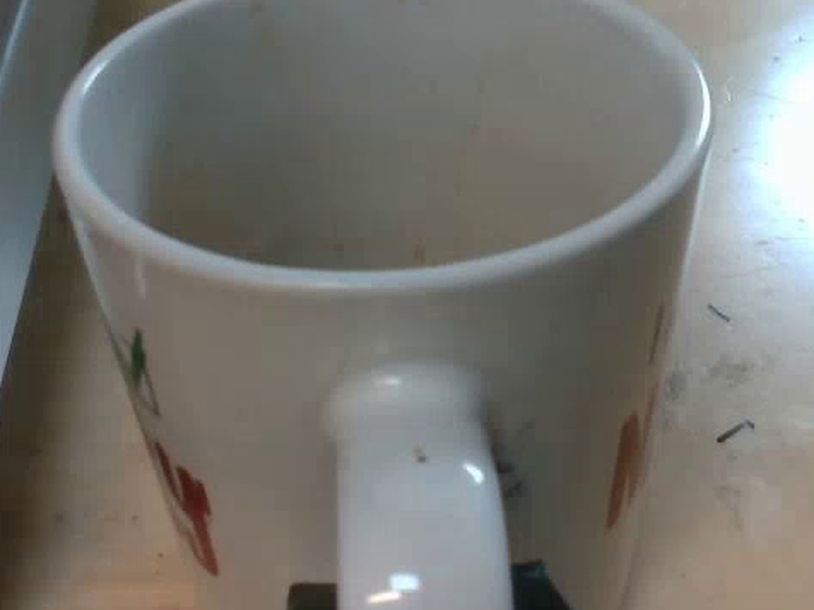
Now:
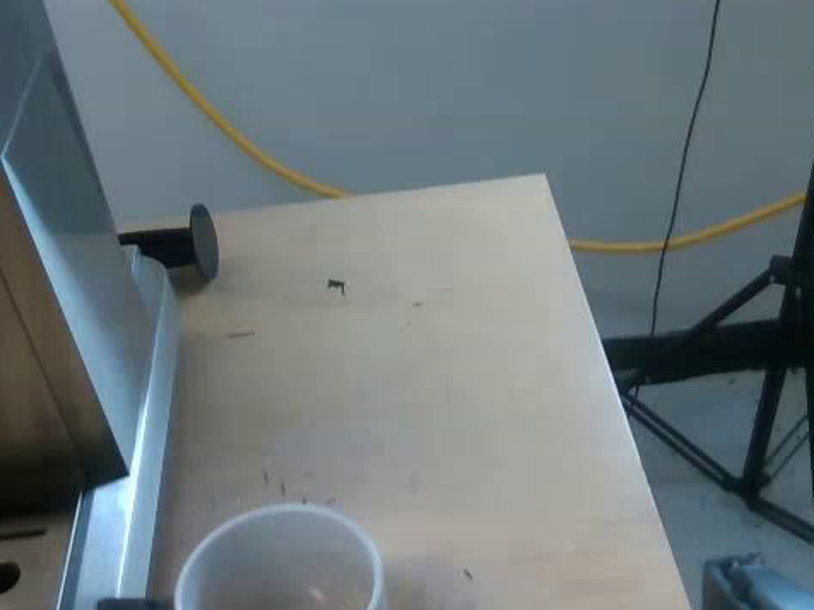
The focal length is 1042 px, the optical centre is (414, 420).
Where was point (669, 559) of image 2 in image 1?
out of view
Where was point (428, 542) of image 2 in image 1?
hidden
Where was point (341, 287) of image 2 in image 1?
out of view
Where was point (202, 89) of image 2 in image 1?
out of view
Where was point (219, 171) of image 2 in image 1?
out of view
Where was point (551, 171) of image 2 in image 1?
out of view
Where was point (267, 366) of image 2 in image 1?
out of view
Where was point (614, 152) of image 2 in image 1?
out of view
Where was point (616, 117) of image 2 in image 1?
out of view
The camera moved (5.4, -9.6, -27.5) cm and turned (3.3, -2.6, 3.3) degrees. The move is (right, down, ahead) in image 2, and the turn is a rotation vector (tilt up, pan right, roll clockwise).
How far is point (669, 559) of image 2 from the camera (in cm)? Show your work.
In image 1: out of view, so can't triangulate
Depth ~ 52.2 cm
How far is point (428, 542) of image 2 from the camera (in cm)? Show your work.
In image 1: hidden, so can't triangulate
Depth ~ 54.0 cm
